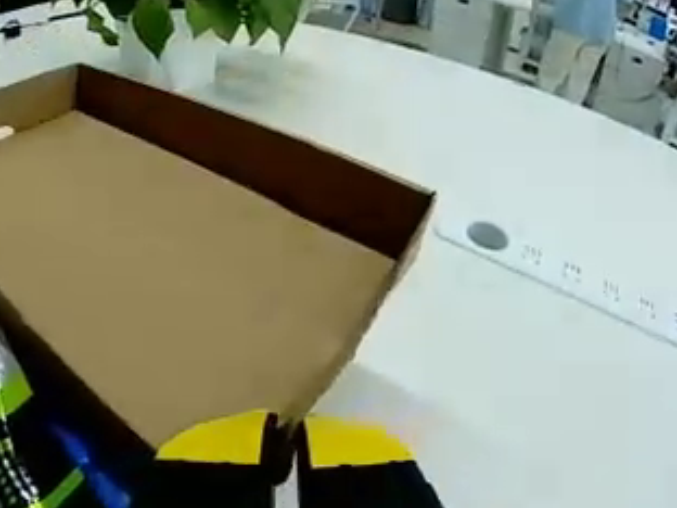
How far does the camera sit from the lid at <131, 255>, in meters? Digits only. 0.198
How far into the scene is the socket strip at <589, 300>, counting from the camera, in meters? Digits only. 0.348
Kindly provide the distance between the spot at pixel <537, 155> and the socket strip at <589, 300>. Report lengths in meters. Digits only. 0.272
Of the spot at pixel <341, 103> and the spot at pixel <311, 29>, which sits deeper in the scene? spot at pixel <311, 29>
The spot at pixel <432, 296> is how far from the camera, in meters? Digits only. 0.333
Quick one: depth of the spot at pixel <437, 92>, in meters? Digits only. 0.696
The spot at pixel <537, 155> or the spot at pixel <315, 44>: which one is nearer the camera? spot at pixel <537, 155>
distance from camera to the spot at pixel <365, 27>, in meters? Digits only. 4.007
